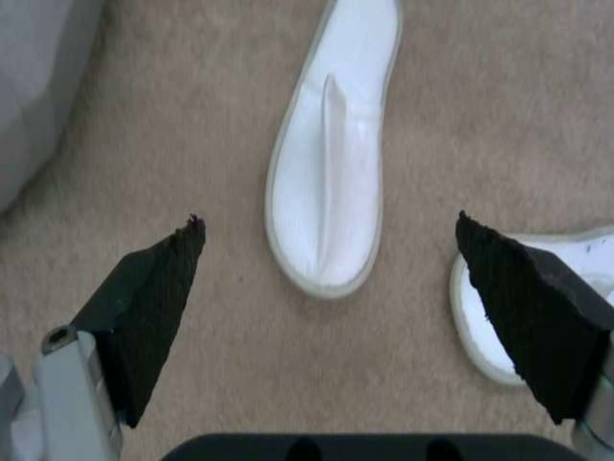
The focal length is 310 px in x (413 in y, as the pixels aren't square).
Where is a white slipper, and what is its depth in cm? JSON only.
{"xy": [322, 200], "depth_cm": 27.7}
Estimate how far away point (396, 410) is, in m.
0.278
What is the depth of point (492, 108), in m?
0.372
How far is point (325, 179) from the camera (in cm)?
28.0
